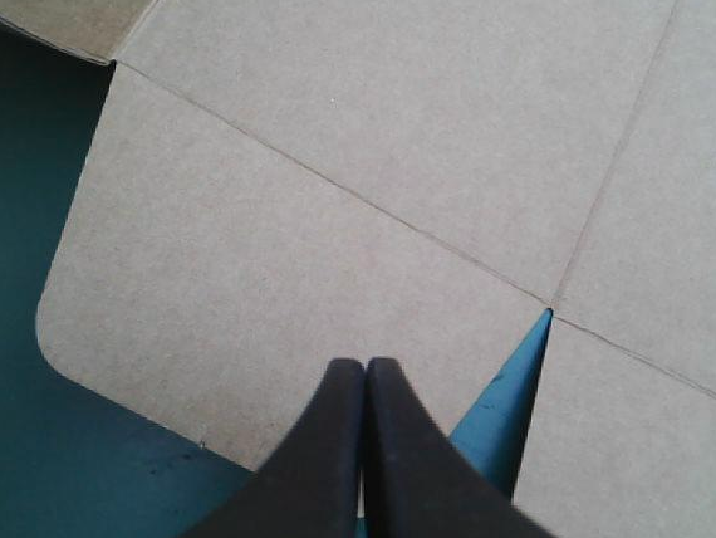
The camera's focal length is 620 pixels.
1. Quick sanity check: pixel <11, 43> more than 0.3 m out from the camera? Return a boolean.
false
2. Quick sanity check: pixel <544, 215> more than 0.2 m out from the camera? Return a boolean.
true
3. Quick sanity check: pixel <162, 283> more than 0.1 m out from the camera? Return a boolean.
true
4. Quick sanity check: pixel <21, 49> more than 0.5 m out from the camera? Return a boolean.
false
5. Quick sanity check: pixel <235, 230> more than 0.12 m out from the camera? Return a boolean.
true
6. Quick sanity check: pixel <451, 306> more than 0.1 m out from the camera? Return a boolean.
true
